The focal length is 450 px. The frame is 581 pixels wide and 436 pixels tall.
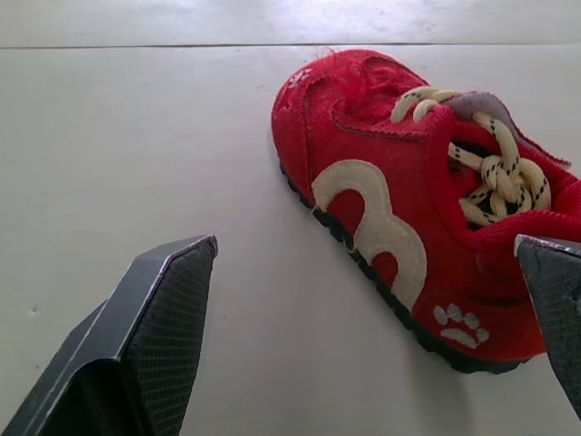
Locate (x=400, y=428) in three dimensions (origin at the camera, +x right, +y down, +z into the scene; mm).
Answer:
(33, 64, 131)

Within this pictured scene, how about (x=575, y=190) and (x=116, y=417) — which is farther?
(x=575, y=190)

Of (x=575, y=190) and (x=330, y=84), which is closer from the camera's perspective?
(x=575, y=190)

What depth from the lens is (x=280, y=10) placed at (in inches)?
12.63

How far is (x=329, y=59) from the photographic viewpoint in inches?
7.67

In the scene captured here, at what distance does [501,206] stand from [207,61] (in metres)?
0.207

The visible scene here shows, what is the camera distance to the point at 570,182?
0.131m

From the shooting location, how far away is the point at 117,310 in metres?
0.068

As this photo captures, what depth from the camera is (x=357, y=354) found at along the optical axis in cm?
14.8

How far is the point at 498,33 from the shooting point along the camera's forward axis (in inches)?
11.76

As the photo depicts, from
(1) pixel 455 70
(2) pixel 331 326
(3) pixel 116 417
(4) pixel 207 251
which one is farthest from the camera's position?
(1) pixel 455 70

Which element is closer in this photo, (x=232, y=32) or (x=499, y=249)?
(x=499, y=249)

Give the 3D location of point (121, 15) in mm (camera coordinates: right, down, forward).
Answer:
(-115, -137, 320)

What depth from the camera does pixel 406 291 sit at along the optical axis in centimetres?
13.8

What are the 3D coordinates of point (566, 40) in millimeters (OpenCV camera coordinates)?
(184, -118, 291)

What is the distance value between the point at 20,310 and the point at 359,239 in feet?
0.400

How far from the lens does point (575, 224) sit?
10.2cm

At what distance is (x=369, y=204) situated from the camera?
0.474 feet

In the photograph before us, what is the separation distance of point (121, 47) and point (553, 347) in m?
0.291

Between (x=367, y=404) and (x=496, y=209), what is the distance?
2.79 inches

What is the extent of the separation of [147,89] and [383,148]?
0.548ft

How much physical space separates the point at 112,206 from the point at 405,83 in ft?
0.438

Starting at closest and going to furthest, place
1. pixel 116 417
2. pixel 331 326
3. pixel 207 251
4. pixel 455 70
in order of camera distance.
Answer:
1. pixel 116 417
2. pixel 207 251
3. pixel 331 326
4. pixel 455 70
